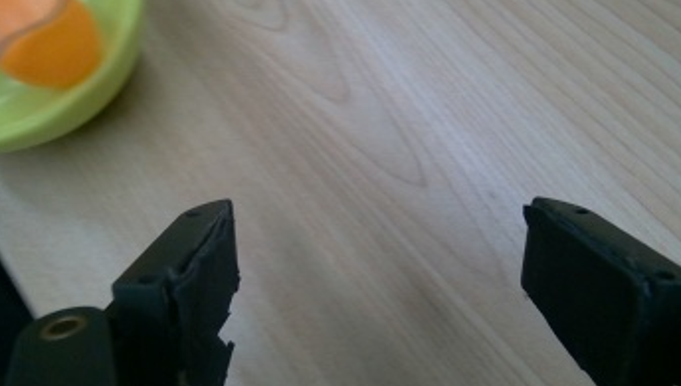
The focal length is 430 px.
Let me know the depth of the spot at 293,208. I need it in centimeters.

14.1 cm.

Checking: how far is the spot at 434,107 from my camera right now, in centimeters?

15.1 cm.

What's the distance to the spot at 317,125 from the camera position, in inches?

5.9 in.

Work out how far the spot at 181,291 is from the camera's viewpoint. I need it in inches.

2.6 in.

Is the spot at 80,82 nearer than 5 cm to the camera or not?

No.

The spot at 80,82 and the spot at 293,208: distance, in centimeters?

7.4 cm.

